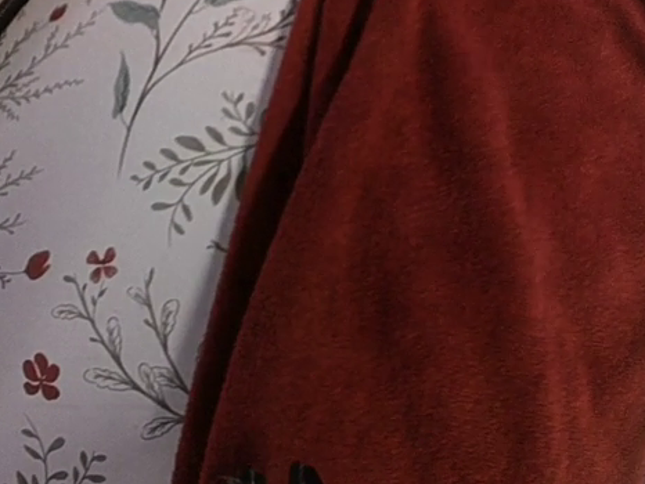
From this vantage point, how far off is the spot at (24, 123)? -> 15.4cm
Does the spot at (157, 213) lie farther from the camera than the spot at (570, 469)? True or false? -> True
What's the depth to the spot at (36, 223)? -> 14.6cm
